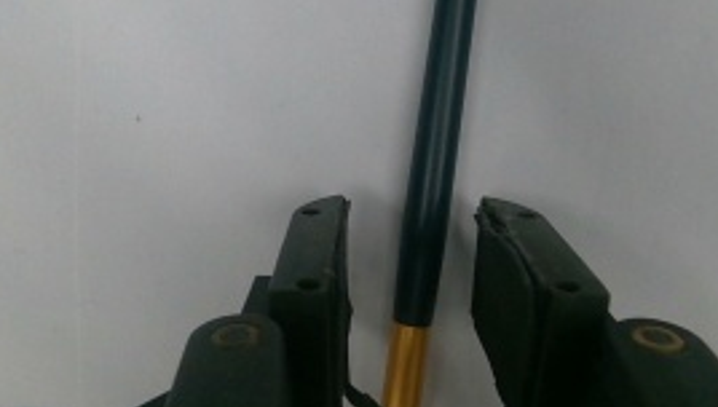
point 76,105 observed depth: 0.111 meters
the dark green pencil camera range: 0.107 meters
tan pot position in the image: no tan pot visible
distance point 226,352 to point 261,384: 0.008 meters
